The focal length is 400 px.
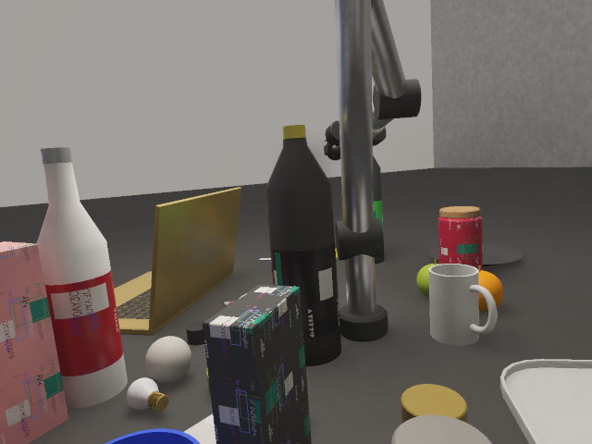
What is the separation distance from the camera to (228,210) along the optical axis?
0.879m

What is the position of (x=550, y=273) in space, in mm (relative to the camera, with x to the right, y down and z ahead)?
(522, 105, 817)

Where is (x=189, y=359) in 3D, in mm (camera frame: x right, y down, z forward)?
(-135, 174, 504)

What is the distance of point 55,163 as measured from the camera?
1.470 ft

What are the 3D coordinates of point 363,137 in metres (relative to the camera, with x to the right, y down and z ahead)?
(0.089, -0.110, 0.520)

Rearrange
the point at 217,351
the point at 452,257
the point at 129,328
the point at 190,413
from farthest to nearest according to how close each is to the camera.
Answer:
the point at 452,257, the point at 129,328, the point at 190,413, the point at 217,351

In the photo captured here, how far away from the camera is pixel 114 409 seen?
0.459 metres

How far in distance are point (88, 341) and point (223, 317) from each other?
270 mm

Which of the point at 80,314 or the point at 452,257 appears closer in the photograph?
the point at 80,314

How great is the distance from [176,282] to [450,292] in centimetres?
45.1

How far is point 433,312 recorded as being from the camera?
0.566 metres

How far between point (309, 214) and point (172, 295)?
13.39 inches

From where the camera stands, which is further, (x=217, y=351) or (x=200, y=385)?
(x=200, y=385)

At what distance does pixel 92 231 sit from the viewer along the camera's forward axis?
46.9 centimetres

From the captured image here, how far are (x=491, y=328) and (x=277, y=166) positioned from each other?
1.141ft

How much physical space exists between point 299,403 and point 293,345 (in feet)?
0.174

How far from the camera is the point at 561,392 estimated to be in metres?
0.424

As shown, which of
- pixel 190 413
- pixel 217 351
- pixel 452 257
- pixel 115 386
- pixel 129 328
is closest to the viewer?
pixel 217 351

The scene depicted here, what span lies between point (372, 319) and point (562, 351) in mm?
243

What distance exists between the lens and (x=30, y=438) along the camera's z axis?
0.411 metres

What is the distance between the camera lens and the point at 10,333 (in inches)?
15.50

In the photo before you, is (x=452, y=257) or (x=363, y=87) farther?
(x=452, y=257)

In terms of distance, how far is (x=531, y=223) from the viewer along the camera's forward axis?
1.335 m
